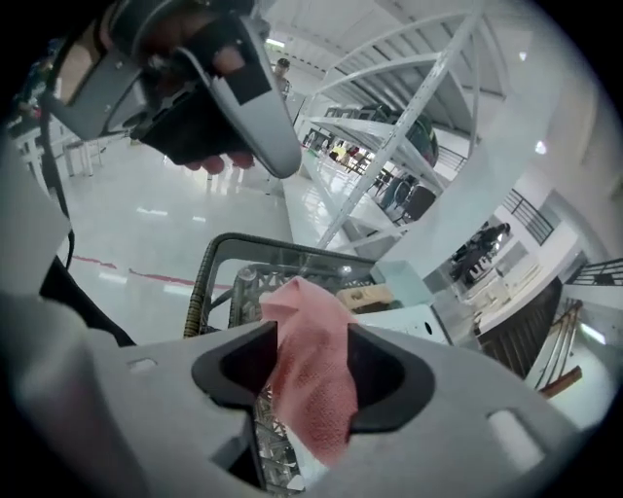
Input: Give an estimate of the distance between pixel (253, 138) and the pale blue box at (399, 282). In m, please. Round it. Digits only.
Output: 0.48
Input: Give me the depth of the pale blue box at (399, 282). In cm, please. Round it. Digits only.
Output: 41
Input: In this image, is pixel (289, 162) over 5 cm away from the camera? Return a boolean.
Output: True
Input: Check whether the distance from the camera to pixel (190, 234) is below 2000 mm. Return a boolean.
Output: True
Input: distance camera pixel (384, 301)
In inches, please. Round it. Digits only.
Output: 9
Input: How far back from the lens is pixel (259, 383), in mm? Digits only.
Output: 74
